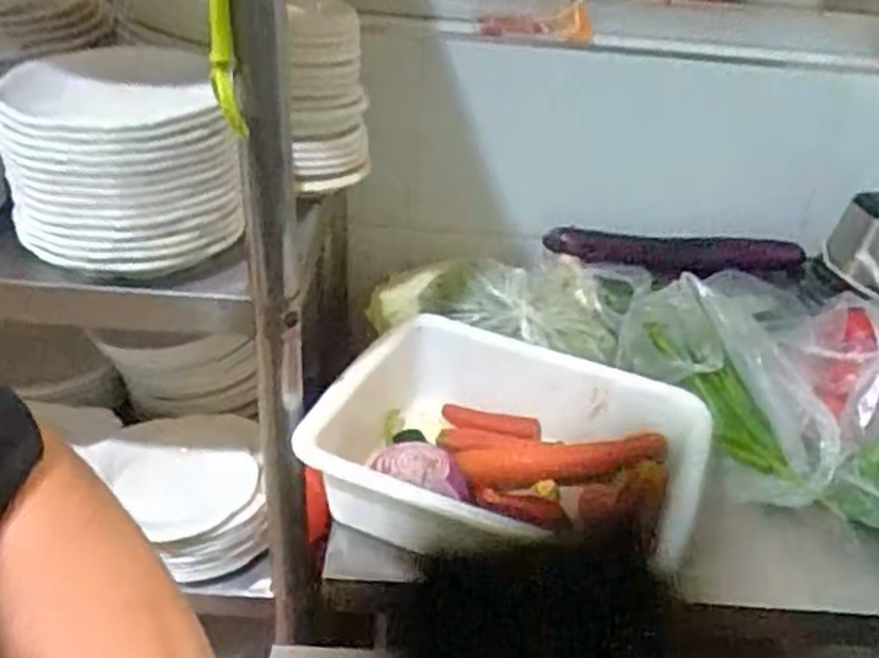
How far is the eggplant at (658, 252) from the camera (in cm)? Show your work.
Edges: (544, 245), (806, 260)
Real span ≈ 36.7 cm
Apparent span = √((806 − 544)² + (260 − 245)²) = 262 px
Focal length ≈ 830 px
Distance from the camera = focal length × real span ÷ apparent span = 830 × 36.7 ÷ 262 = 116.3 cm
